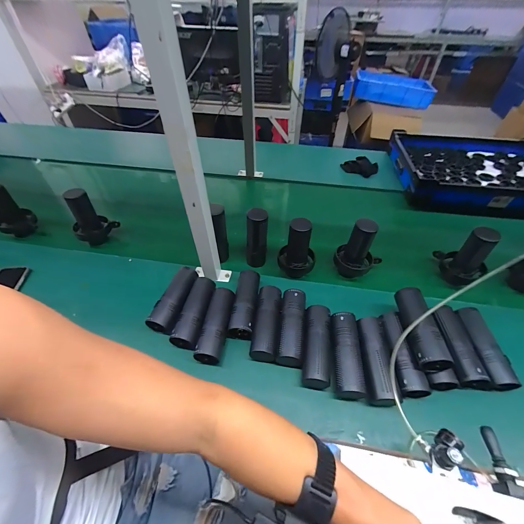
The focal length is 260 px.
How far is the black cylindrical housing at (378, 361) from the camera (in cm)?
52.0
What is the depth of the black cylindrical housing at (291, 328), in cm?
56.9
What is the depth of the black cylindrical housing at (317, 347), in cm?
54.3
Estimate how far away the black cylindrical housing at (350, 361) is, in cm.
53.2
